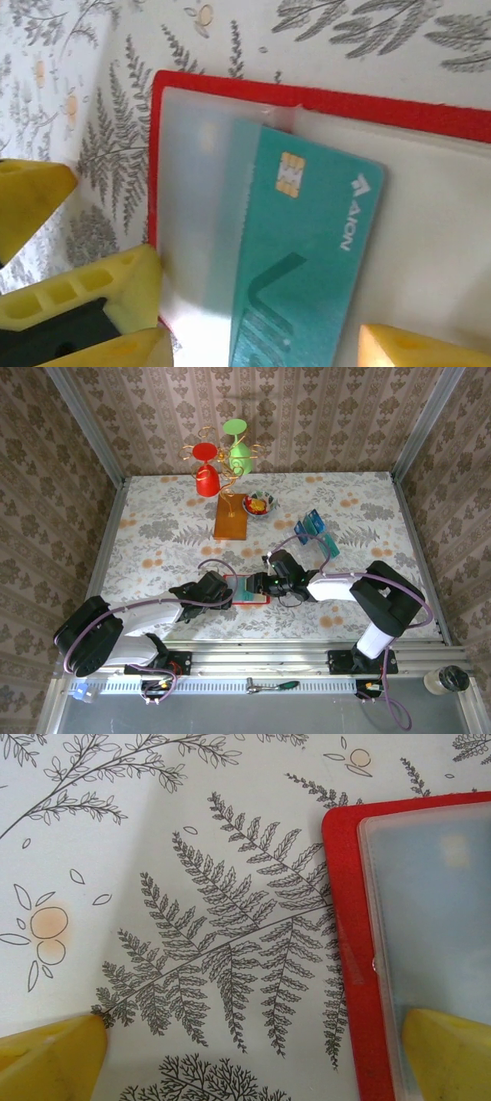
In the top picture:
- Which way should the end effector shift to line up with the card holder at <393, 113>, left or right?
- Right, no doubt.
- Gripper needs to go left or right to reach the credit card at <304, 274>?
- Pretty sure it's right.
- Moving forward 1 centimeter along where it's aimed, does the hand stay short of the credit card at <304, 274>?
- yep
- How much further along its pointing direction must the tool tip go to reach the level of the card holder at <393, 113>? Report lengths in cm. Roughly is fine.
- 3 centimeters along the approach axis.
